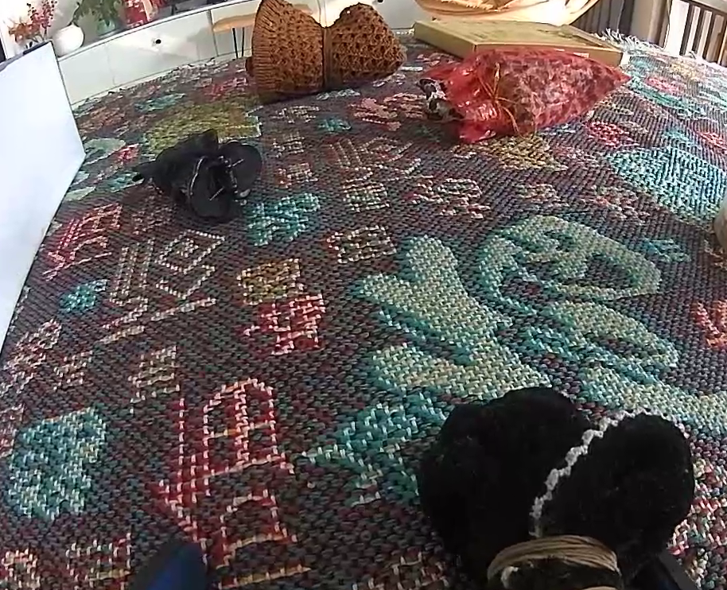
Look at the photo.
Query: I need to know: is the spot at (460, 285) nearer the camera than the spot at (399, 85) is?
1. Yes 2. No
Result: 1
Query: How far apart are the spot at (198, 555) and the spot at (460, 285) in real space, point to point?
1. 4.7 inches 2. 9.4 inches
Result: 1
Query: Which is closer: the spot at (219, 266), the spot at (198, 555)?
1. the spot at (219, 266) 2. the spot at (198, 555)
Result: 2
Query: Given the spot at (219, 528) and the spot at (546, 304), return the one farther from the camera.
1. the spot at (546, 304) 2. the spot at (219, 528)
Result: 1
Query: What distance is the spot at (232, 324) from the camera at?
1. 11.4 inches 2. 6.5 inches 3. 2.1 inches 4. 3.7 inches
Result: 2
